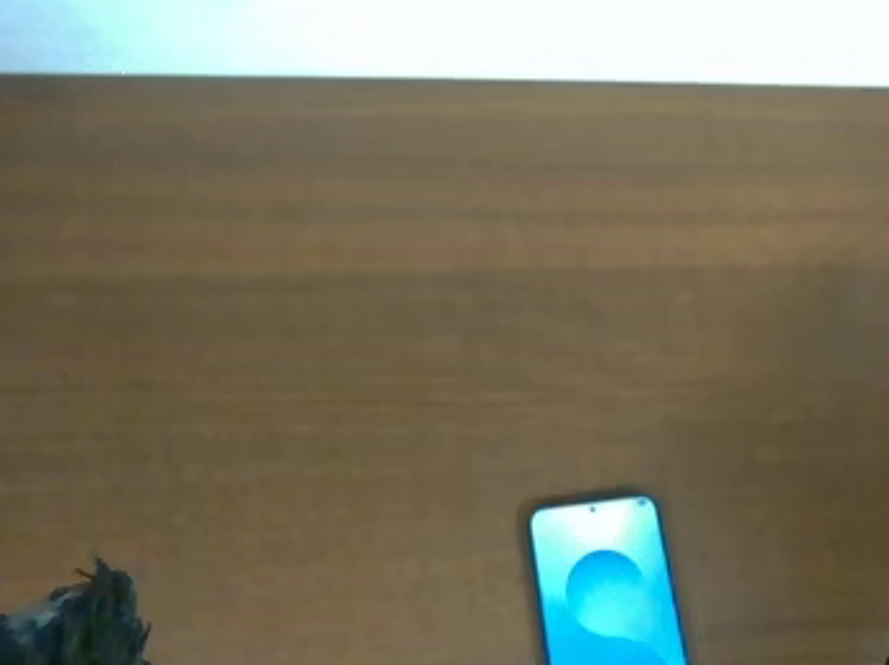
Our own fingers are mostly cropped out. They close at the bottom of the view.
gripper advance to level with the phone located at column 604, row 592 ... 0.278 meters.
the phone located at column 604, row 592 sideways distance from gripper ... 0.038 meters to the right.
